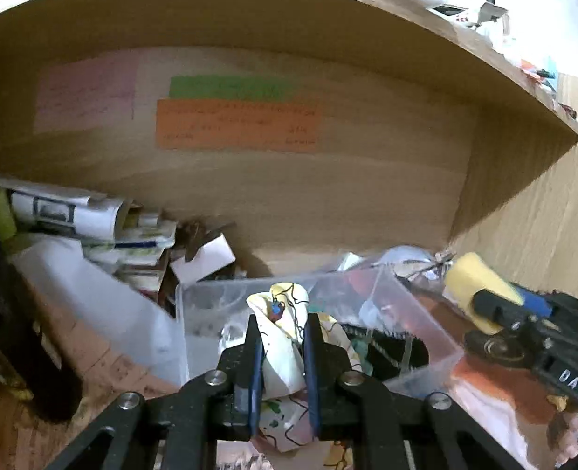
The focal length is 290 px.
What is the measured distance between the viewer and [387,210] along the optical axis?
1.465 ft

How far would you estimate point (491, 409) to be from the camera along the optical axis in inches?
8.76

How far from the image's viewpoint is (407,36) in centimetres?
15.1

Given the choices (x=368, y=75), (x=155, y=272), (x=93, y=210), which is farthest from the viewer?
(x=368, y=75)

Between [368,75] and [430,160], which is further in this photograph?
[430,160]

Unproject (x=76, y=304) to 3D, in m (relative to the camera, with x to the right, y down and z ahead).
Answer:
(-0.189, 0.059, 0.199)

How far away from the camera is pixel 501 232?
388 mm

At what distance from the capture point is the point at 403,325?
30.8cm

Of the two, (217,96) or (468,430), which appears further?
(217,96)

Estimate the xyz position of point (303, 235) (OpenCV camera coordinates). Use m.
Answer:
(0.022, 0.000, 0.424)

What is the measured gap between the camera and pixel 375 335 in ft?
0.885

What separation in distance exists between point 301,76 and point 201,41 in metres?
0.129

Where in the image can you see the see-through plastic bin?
(407, 304)

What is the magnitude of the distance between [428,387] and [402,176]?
1.019 ft

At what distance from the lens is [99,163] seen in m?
0.291

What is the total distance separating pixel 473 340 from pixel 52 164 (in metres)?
0.633

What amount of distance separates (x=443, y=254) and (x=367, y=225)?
0.196 meters

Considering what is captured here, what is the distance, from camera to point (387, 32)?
155 millimetres
